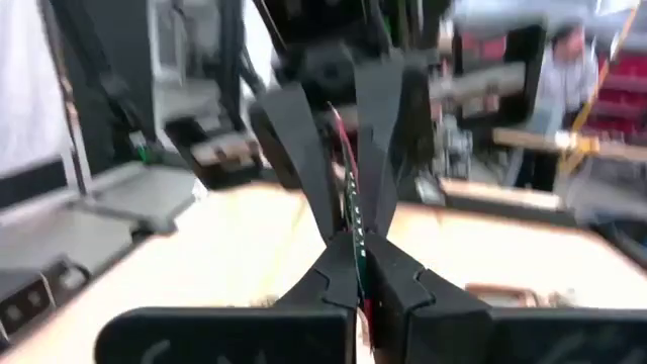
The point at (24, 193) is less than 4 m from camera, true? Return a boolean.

true

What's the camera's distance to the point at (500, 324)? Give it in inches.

Around 1.4 in.

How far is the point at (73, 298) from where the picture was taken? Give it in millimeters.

It's about 337 mm away.

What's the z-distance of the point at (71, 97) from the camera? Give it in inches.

90.1 in, roughly.

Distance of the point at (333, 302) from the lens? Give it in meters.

It's about 0.061 m away.

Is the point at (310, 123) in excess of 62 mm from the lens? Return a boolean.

true

